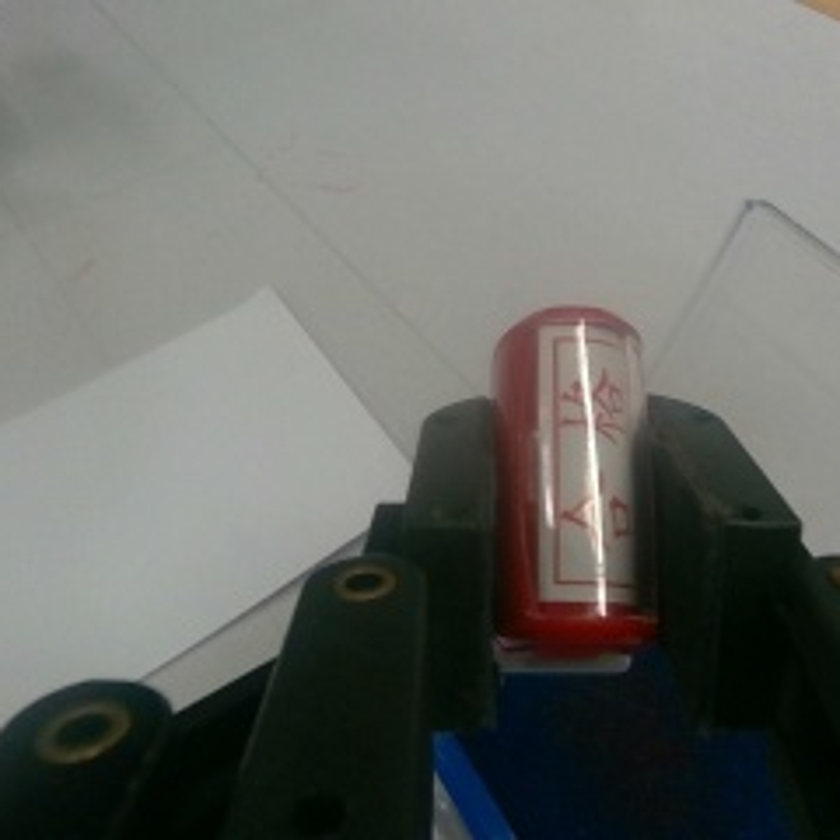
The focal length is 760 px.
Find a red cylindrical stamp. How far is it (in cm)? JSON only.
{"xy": [575, 582], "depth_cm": 8.4}
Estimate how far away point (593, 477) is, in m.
0.089
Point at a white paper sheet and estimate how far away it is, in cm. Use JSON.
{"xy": [61, 551], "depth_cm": 21.6}
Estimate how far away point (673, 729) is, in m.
0.175
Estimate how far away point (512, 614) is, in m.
0.085
